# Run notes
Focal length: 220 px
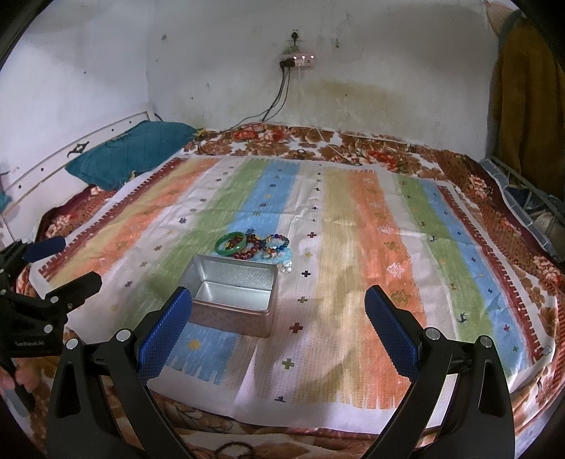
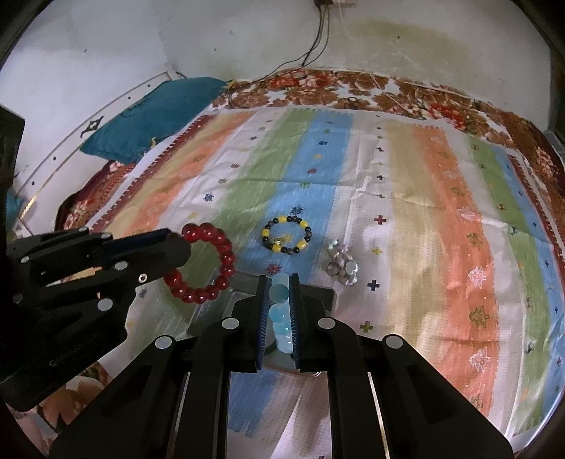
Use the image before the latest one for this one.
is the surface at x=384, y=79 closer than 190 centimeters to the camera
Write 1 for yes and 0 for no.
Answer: 1
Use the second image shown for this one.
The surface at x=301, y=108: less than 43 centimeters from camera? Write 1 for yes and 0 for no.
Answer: 0
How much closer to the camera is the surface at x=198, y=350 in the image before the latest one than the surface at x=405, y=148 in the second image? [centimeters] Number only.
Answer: 18.7
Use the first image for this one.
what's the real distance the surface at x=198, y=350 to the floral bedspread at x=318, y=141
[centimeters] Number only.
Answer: 98.0
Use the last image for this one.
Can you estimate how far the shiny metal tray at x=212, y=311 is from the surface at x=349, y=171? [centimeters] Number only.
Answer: 35.7
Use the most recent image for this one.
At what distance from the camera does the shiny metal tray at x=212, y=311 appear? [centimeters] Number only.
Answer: 24.5
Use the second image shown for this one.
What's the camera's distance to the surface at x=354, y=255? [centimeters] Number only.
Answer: 30.2
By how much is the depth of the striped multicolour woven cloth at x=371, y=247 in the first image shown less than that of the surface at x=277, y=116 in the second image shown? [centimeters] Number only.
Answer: 18.5
